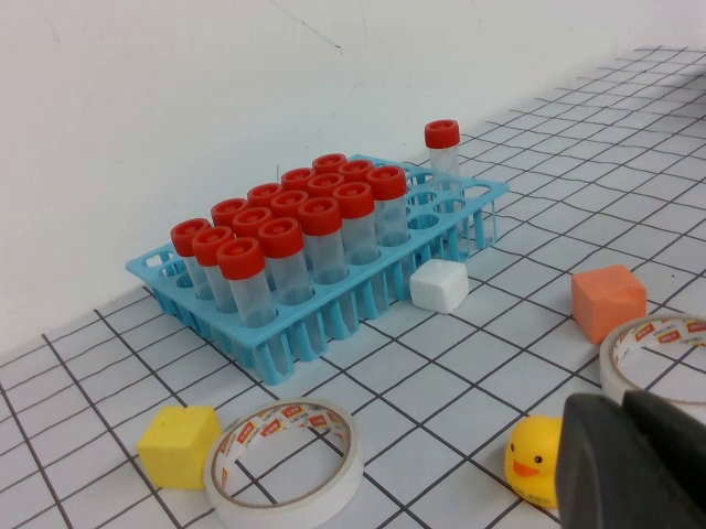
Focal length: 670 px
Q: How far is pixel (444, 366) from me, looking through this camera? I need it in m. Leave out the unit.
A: 0.452
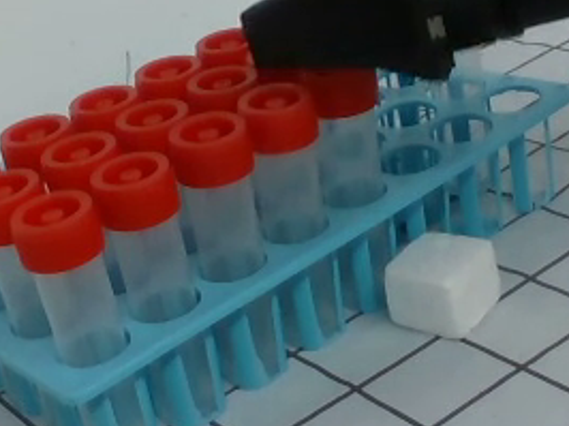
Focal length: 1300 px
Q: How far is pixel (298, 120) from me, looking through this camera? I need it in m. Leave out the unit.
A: 0.462
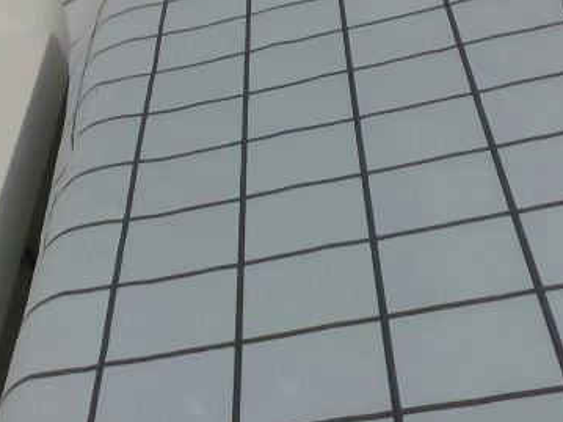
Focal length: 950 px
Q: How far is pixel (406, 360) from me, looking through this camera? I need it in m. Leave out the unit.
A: 0.282
